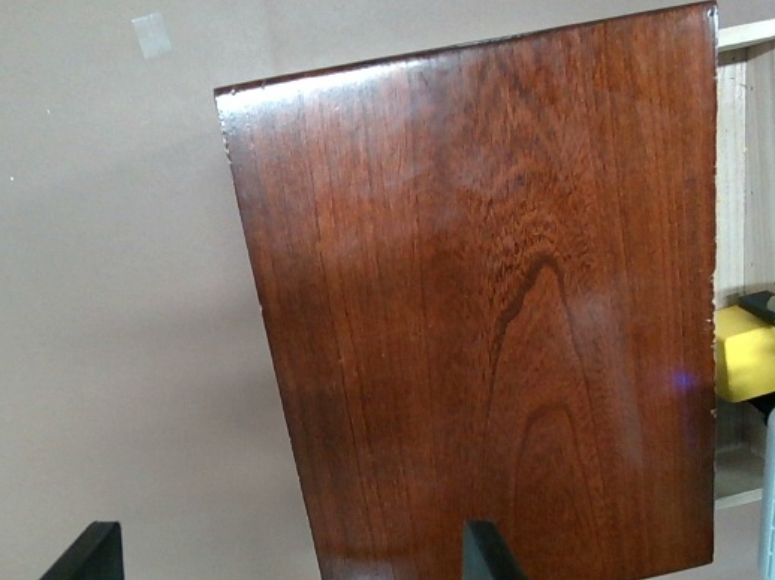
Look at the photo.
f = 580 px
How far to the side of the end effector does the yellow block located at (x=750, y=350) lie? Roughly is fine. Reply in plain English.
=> Just about 0.29 m to the right.
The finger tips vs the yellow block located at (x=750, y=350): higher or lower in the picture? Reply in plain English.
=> The finger tips are lower in the picture.
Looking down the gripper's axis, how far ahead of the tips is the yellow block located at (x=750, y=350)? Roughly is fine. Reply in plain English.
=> Approximately 0.23 m.
